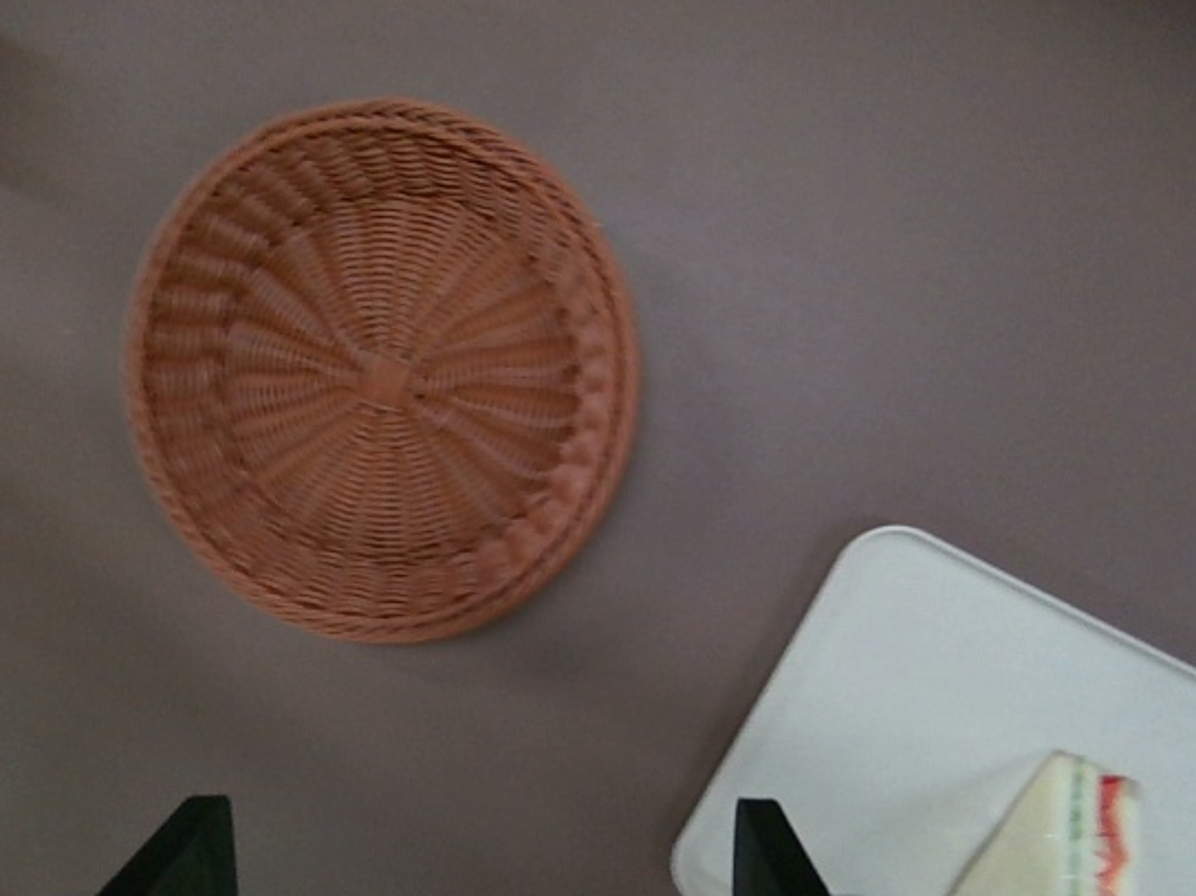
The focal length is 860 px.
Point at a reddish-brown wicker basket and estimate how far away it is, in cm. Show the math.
Pixel: (384, 337)
Edges: (350, 104), (414, 639)
Size in pixels = √((414 − 350)² + (639 − 104)²) = 539 px
True size ≈ 29.0 cm
Distance = focal length × true size / size in pixels = 860 × 29.0 / 539 = 46.3 cm
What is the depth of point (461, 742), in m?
0.54
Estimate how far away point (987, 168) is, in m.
0.47
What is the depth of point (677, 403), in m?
0.50
